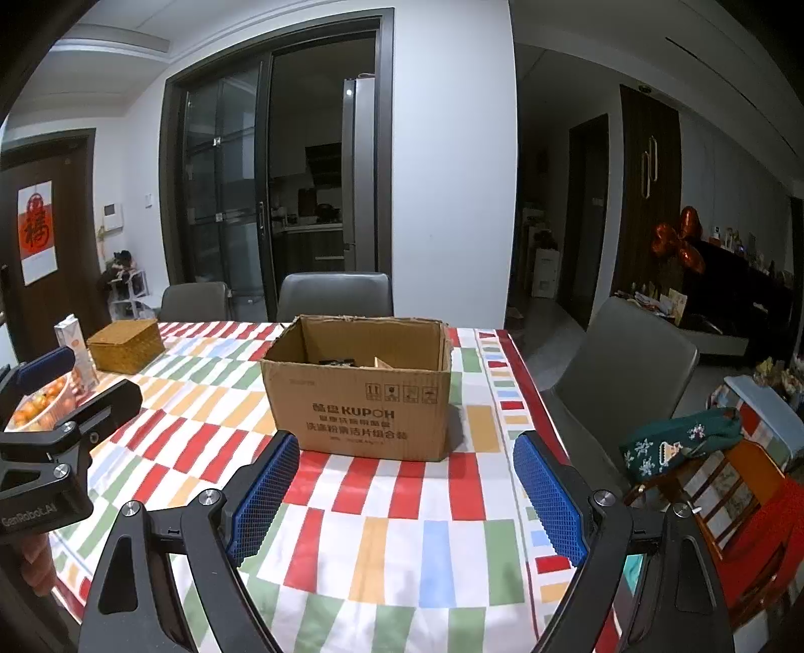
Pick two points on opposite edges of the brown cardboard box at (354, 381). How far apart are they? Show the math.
True span ≈ 20.6 cm
Edge pixels: (352, 455), (357, 317)
Span in the image = √((357 − 352)² + (455 − 317)²) = 138 px
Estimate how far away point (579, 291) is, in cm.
282.1
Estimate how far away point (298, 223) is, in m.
3.56
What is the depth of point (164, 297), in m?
0.93
